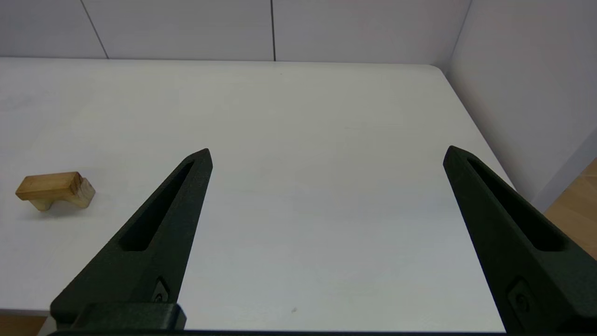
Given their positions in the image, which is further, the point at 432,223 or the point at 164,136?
the point at 164,136

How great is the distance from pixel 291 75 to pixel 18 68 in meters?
0.594

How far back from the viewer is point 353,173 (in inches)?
16.90

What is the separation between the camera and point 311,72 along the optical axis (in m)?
0.649

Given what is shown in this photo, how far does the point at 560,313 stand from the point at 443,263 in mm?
295

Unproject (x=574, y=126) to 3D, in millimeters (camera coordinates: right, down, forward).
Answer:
(293, -45, 320)

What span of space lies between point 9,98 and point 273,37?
518 millimetres

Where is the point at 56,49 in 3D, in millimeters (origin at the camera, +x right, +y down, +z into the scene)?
(-550, -269, 677)

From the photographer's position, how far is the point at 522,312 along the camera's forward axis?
7.6cm

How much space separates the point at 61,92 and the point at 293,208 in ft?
1.779

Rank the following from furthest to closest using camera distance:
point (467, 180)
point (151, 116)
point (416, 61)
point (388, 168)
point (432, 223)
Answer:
1. point (416, 61)
2. point (151, 116)
3. point (388, 168)
4. point (432, 223)
5. point (467, 180)

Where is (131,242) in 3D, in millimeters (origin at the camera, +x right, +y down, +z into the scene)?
(-45, 20, 80)

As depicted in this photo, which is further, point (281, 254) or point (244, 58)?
point (244, 58)

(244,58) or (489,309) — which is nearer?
(489,309)

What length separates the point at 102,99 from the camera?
0.571 meters

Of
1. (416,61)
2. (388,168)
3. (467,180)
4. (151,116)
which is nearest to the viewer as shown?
(467,180)

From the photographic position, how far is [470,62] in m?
0.555

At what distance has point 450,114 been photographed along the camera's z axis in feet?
1.775

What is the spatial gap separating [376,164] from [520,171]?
0.188 meters

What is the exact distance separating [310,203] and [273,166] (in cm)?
8.6

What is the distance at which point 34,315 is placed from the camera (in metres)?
0.309

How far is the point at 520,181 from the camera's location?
0.397 m

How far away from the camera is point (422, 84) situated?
61.9cm
